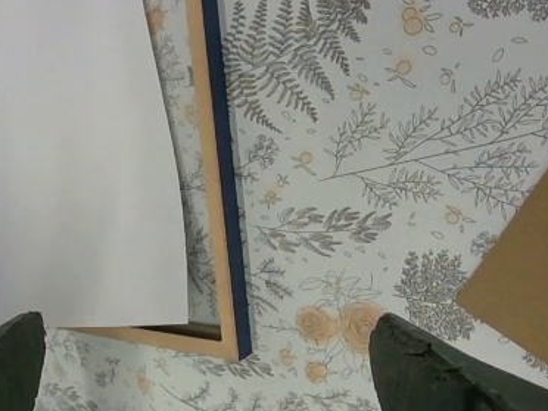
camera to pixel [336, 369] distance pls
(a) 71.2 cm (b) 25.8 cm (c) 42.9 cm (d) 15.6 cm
c
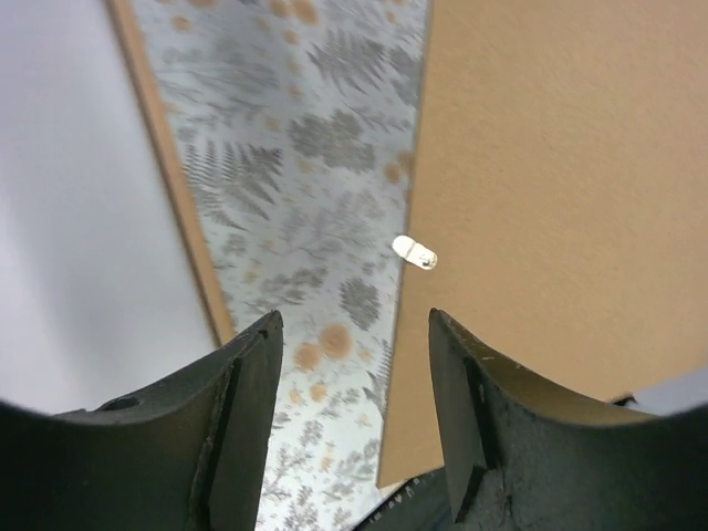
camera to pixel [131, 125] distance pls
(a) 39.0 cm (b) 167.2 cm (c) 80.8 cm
a
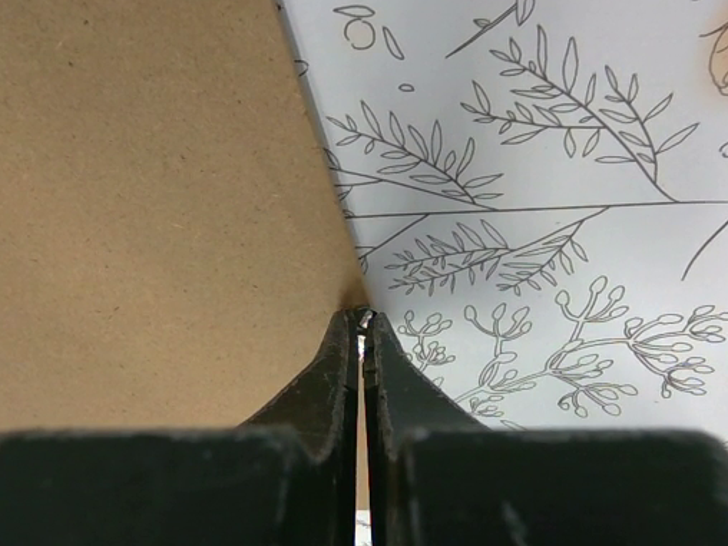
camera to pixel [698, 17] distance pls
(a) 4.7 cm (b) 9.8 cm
b
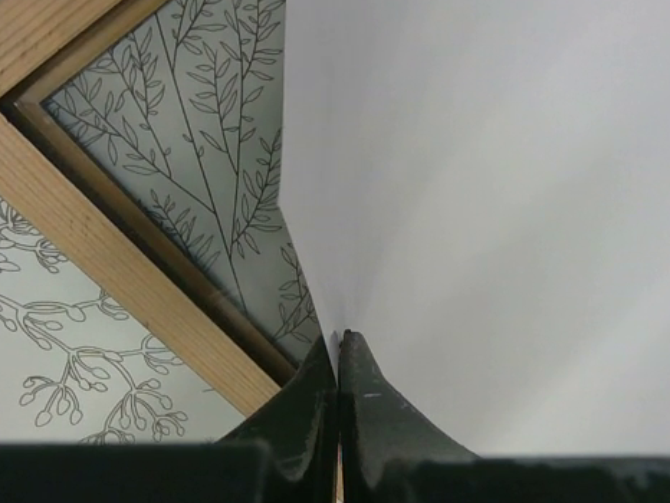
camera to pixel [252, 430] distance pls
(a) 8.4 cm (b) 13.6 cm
a
